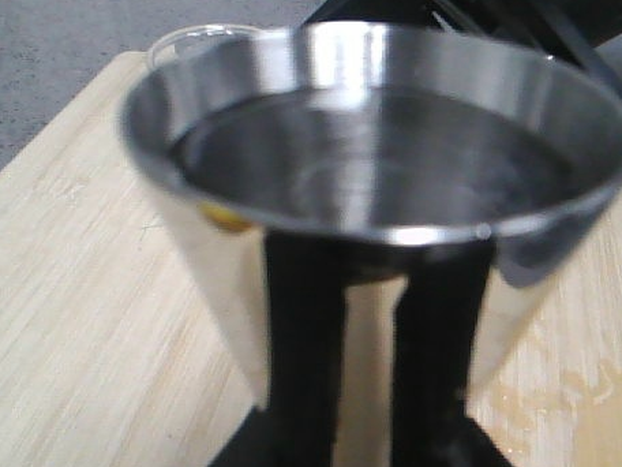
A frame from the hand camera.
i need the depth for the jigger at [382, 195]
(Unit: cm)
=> Estimated at 11.1 cm.
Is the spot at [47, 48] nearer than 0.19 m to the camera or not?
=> no
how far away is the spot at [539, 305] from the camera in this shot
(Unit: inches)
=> Roughly 8.9 in.
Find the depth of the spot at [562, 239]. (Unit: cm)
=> About 7.3 cm from the camera.
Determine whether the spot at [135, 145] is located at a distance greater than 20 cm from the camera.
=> no
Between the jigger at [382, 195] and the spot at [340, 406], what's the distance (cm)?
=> About 5.1 cm, straight-line.
